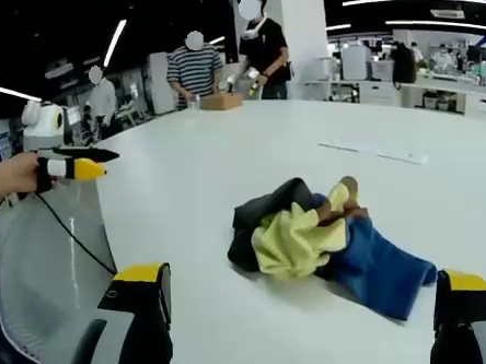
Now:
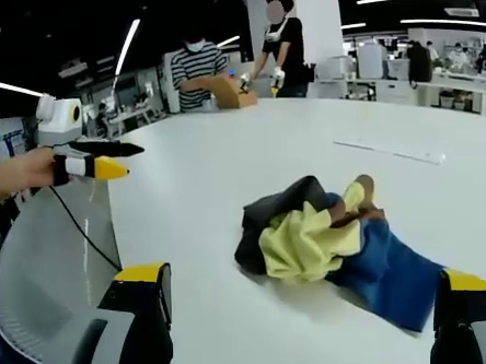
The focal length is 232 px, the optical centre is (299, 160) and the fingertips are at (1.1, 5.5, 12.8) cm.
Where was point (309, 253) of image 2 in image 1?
[299, 249]
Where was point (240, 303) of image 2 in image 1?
[235, 299]
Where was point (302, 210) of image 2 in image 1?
[291, 210]
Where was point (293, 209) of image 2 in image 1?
[282, 209]
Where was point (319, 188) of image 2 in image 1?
[305, 189]
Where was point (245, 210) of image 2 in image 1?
[236, 211]
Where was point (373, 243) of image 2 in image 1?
[358, 239]
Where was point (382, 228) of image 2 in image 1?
[366, 226]
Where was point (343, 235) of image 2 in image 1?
[329, 233]
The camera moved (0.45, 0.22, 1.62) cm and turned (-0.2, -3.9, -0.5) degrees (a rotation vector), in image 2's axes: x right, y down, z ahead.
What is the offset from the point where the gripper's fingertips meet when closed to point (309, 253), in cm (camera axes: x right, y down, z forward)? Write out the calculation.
Match in image 1: (299, 249)
Lens distortion: small
Corrected for the turn = (299, 249) rotated by (0.2, 3.9, 0.5) degrees = (314, 248)
Parallax in x = 314 − 309 = 5 px, too small to triangulate
Estimated depth ≈ 20.3 cm
Right of the camera ≈ 0.9 cm
Down from the camera ≈ 8.5 cm
Offset = (right, down, depth) − fingertips = (0.9, 8.5, 20.3) − (1.1, 5.5, 12.8) = (-0.2, 3.0, 7.5) cm
Between the fingers? no
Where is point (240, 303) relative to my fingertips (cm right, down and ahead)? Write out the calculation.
Match in image 1: (235, 299)
Lens distortion: too large to triangulate
Estimated depth ≈ 20.8 cm
Right of the camera ≈ -6.3 cm
Down from the camera ≈ 15.2 cm
Offset = (right, down, depth) − fingertips = (-6.3, 15.2, 20.8) − (1.1, 5.5, 12.8) = (-7.4, 9.7, 8.0) cm
Between the fingers? no
